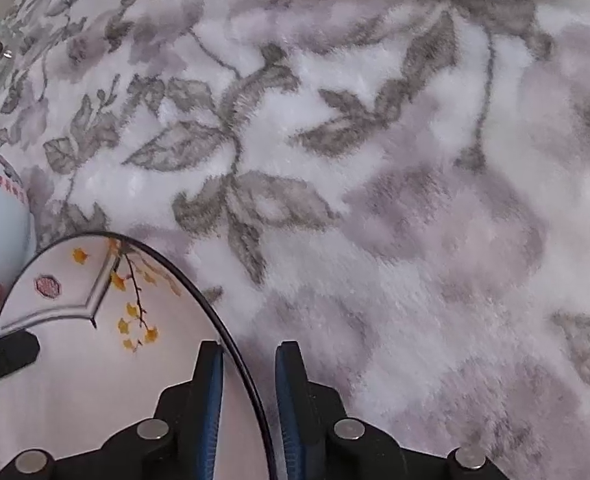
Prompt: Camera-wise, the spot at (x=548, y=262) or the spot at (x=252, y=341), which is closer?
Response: Looks like the spot at (x=548, y=262).

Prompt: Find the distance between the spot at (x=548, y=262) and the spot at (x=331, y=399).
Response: Around 8cm.

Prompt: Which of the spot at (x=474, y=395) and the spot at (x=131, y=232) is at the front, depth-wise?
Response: The spot at (x=474, y=395) is closest.

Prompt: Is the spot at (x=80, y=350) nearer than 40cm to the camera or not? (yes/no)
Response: Yes

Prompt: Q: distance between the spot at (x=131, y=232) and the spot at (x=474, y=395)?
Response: Approximately 15cm.

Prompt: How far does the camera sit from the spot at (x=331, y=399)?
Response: The depth is 10cm.

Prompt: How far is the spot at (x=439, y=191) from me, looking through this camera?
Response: Looks like 12cm.

